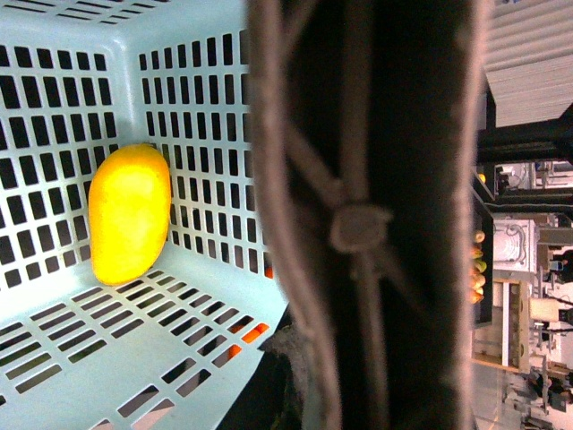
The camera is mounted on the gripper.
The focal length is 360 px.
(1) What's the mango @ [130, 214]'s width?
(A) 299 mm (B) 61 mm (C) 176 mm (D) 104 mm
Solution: B
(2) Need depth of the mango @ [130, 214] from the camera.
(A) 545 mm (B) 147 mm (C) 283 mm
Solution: C
